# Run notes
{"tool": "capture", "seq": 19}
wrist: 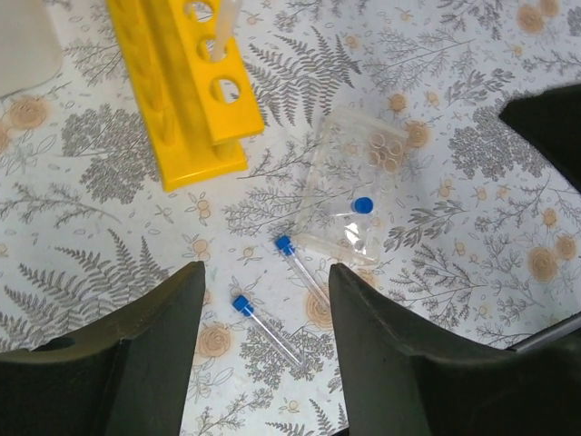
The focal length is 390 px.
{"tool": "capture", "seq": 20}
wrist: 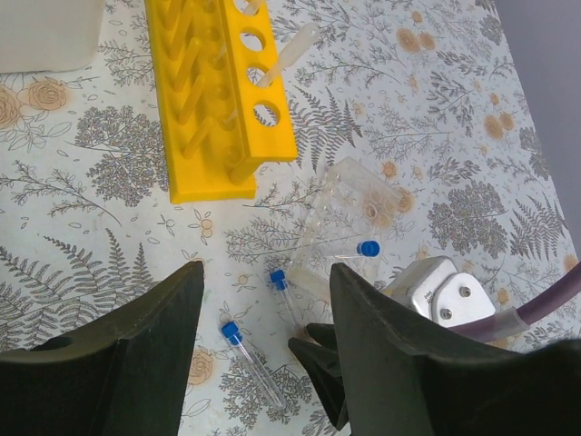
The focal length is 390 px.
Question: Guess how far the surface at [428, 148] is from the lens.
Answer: roughly 50.9 cm

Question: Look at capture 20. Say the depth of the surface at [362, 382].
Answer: roughly 10.1 cm

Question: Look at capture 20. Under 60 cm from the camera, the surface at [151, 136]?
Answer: yep

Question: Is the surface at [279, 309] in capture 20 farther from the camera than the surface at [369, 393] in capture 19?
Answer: yep

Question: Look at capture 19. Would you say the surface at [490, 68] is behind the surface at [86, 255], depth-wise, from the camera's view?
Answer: yep

